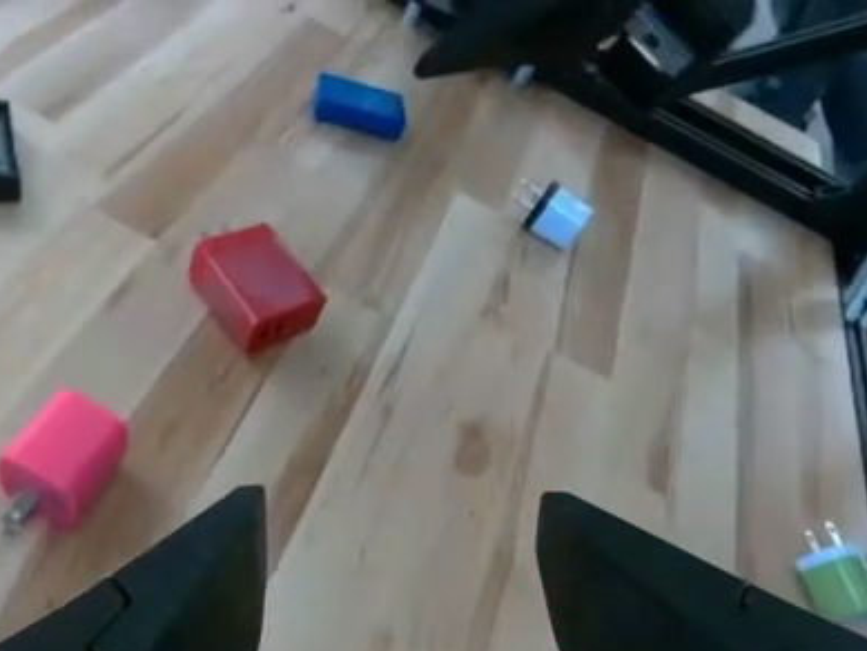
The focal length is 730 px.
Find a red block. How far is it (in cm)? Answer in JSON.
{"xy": [266, 299], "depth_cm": 35.2}
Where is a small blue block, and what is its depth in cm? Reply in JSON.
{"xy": [359, 108], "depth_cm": 48.7}
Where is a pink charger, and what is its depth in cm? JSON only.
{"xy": [56, 464], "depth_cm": 26.4}
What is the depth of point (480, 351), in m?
0.418
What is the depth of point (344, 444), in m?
0.352
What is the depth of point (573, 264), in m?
0.496
